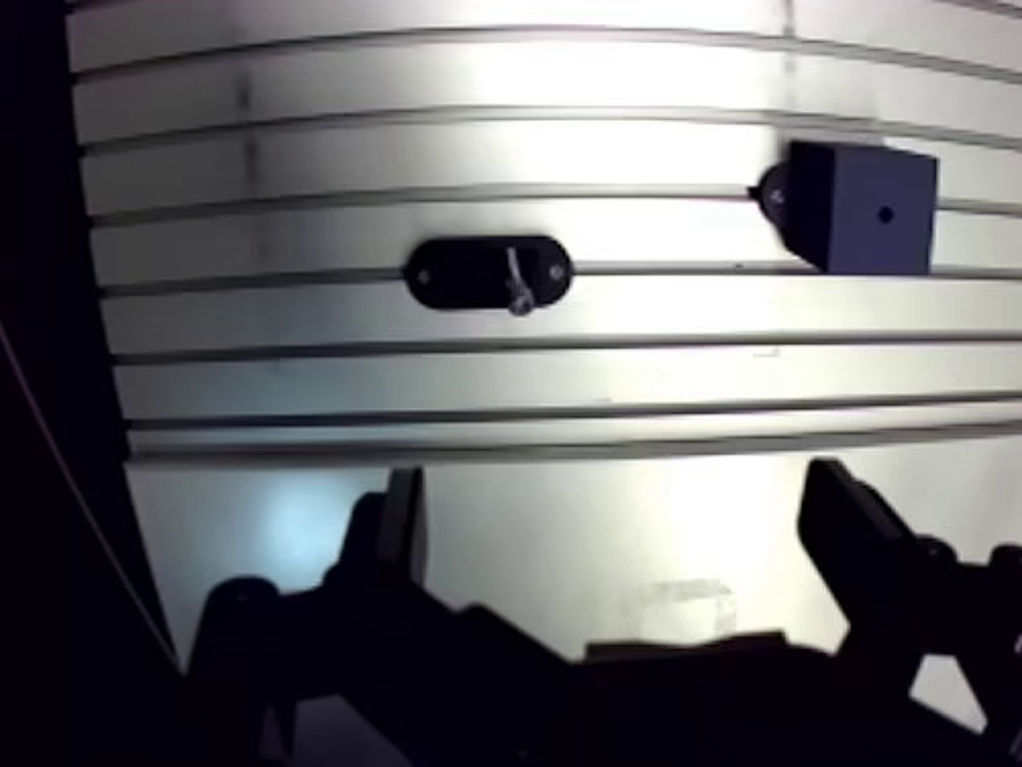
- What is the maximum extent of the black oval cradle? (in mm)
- 108 mm.
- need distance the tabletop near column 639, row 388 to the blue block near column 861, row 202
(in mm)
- 196 mm.
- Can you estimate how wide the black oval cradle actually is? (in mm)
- 45 mm.
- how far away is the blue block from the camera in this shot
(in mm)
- 406 mm.
